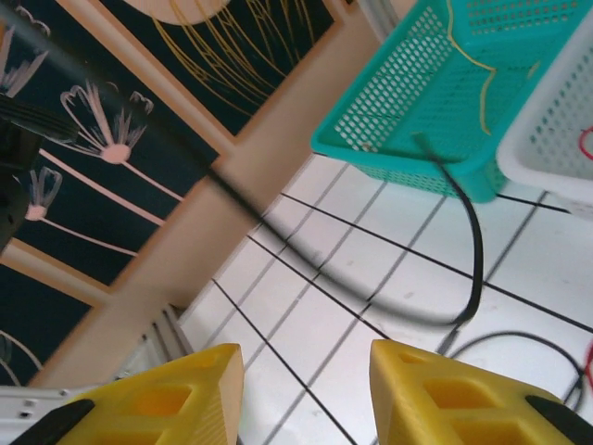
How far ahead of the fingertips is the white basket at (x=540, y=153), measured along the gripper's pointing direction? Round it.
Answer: 0.24 metres
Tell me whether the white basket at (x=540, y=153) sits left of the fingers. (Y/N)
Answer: N
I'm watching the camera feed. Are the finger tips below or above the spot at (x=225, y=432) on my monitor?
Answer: above
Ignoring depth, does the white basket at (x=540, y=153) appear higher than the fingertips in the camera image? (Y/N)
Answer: Y
